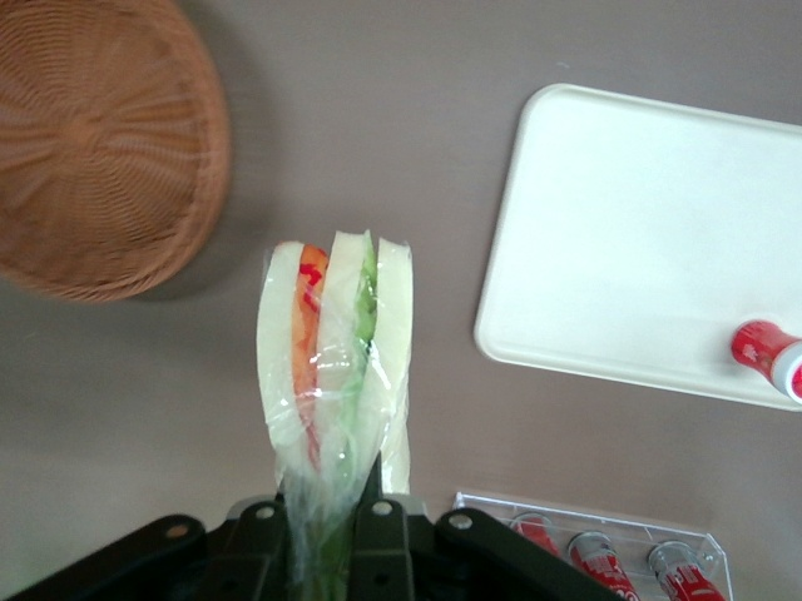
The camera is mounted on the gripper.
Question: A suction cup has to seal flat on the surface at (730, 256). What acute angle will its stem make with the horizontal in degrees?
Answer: 90 degrees

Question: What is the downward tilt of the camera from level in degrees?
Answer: 73 degrees

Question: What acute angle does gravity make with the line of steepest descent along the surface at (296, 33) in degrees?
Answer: 90 degrees

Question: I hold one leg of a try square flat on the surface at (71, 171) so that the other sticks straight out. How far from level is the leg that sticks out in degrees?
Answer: 90 degrees

